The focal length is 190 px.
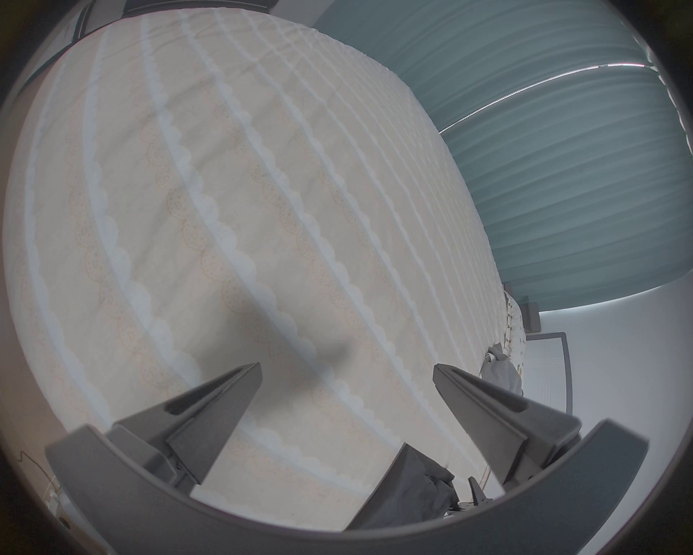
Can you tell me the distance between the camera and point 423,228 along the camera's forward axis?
0.34 metres

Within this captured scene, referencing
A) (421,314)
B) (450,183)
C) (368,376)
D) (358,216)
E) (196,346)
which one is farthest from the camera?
(450,183)

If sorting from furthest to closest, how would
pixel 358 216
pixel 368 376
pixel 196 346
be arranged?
pixel 358 216, pixel 368 376, pixel 196 346

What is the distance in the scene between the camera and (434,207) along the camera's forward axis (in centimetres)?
41.2

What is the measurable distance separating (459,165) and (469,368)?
1369 millimetres

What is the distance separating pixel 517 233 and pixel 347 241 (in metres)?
1.60

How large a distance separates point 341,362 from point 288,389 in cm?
5.9

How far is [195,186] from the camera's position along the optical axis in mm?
116

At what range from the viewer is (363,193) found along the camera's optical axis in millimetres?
242

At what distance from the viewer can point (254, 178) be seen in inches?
5.87

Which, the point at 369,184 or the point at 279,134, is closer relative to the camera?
the point at 279,134

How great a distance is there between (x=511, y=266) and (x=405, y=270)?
1.62 meters

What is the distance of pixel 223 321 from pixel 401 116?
0.68 m

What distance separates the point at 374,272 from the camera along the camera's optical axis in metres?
0.23

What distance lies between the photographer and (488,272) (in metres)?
0.77

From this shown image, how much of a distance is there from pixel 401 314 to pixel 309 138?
258 millimetres

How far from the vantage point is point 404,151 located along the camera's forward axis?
37.6 centimetres

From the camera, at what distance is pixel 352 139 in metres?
0.25

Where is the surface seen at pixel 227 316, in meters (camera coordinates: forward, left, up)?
(0.121, 0.086, -0.028)

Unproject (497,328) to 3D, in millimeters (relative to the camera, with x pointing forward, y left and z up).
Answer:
(717, -710, -239)

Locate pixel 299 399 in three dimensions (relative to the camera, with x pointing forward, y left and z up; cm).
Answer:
(14.2, 4.0, -10.4)

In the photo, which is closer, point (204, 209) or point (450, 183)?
point (204, 209)

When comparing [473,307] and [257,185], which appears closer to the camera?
[257,185]
